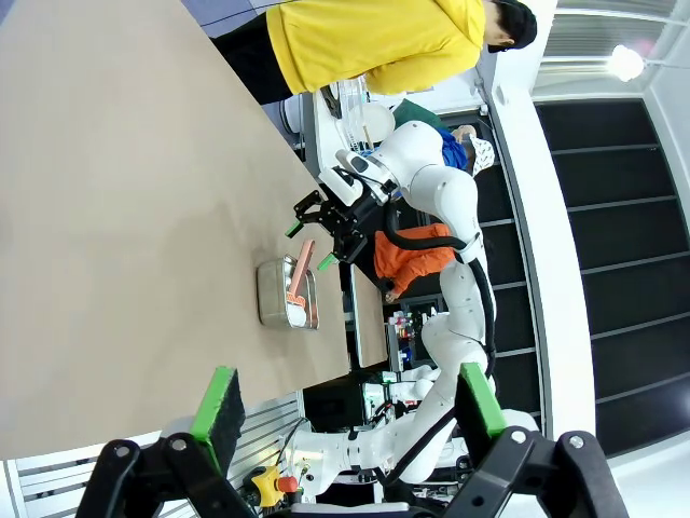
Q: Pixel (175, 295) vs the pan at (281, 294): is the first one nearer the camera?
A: Yep.
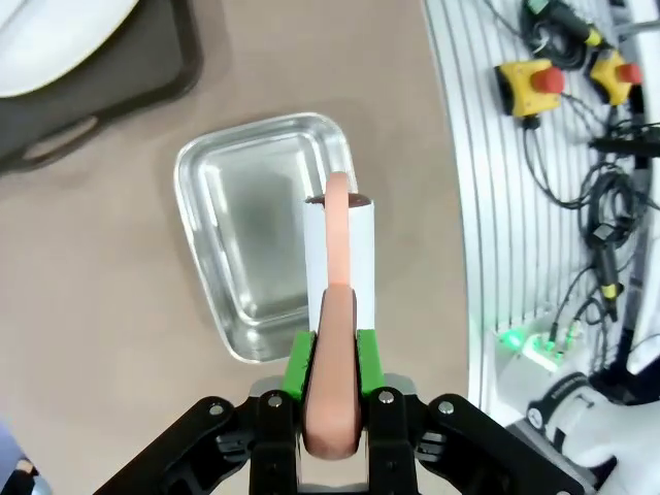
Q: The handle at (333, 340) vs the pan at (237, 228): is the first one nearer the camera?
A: Yep.
